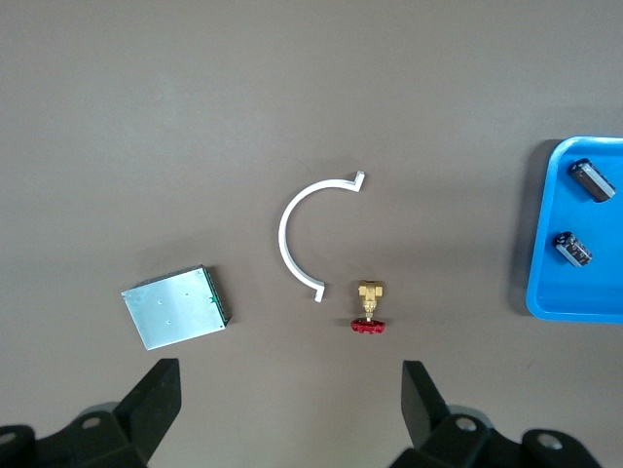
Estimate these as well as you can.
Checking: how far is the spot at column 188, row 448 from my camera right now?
0.648m
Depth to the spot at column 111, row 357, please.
0.614m
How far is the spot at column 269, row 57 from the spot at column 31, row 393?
0.668m
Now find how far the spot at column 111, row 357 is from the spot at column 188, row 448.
0.207m
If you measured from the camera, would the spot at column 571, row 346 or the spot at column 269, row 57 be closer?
the spot at column 269, row 57
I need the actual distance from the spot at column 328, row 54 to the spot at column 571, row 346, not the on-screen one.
0.580m
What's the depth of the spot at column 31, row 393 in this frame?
0.632m
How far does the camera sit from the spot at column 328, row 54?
0.512m
